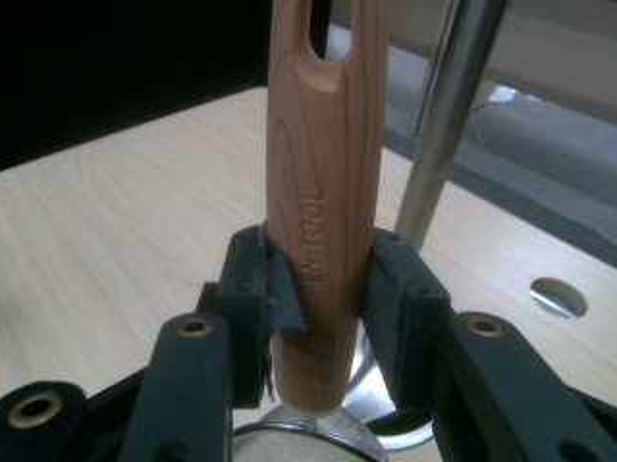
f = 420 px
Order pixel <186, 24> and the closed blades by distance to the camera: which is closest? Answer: Not found
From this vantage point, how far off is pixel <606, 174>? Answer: About 197.3cm
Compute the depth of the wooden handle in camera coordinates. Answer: About 8.7cm
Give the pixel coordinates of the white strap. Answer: Not in frame
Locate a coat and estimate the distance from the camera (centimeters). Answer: No coat visible
